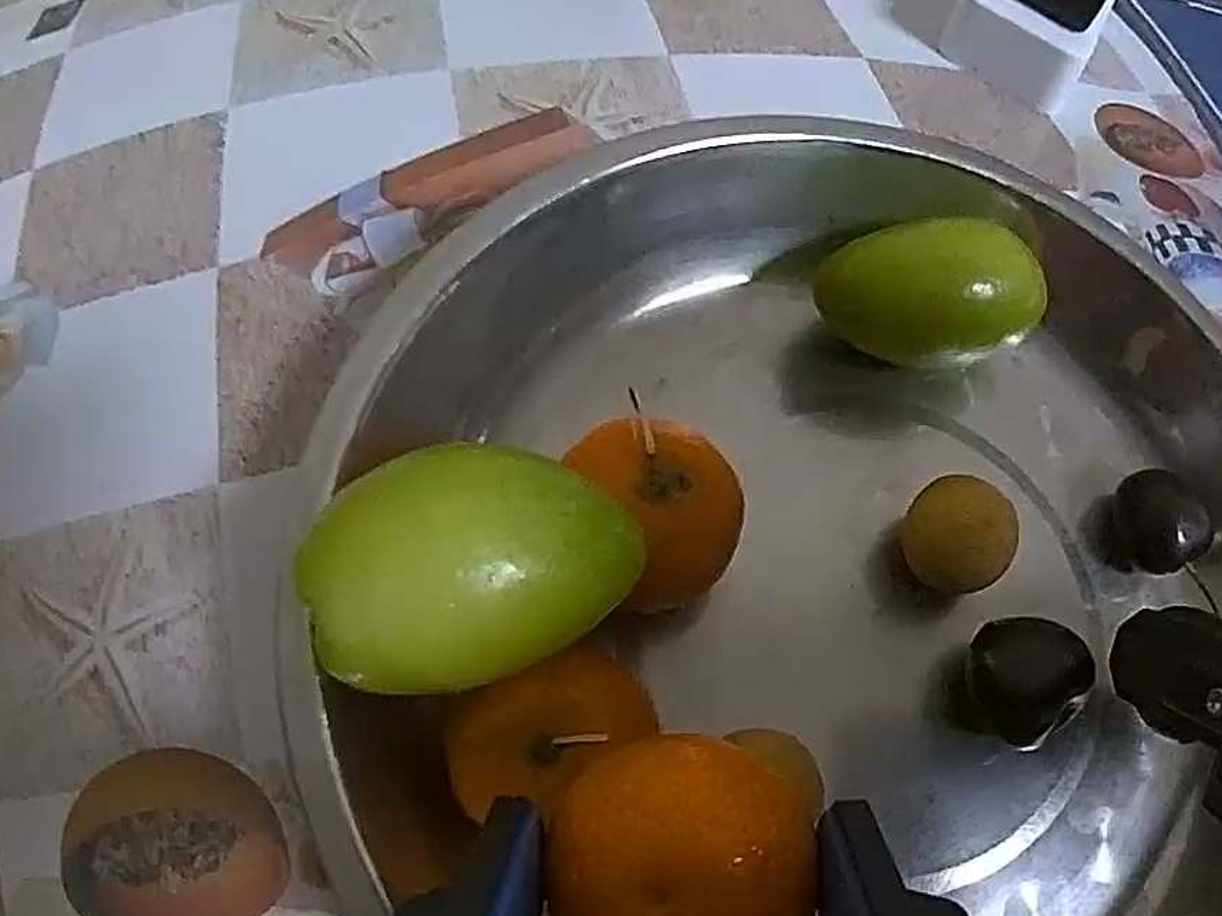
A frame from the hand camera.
1. Suppose the green mango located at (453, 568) and the dark fruit located at (1029, 670) trade spots. Would the green mango then be the one farther right in the image?
Yes
2. If you widened the canvas to add room next to the orange located at (682, 882) on the side away from the dark fruit located at (1029, 670), which edge would you extend, left or right?
Left
3. With left and right reversed by mistake, which of the orange located at (682, 882) or the green mango would be picked as 'the one on the left'?
The orange
4. A curtain is lowered over the photo from its top edge. Which of the orange located at (682, 882) or the green mango gets covered first?
The green mango
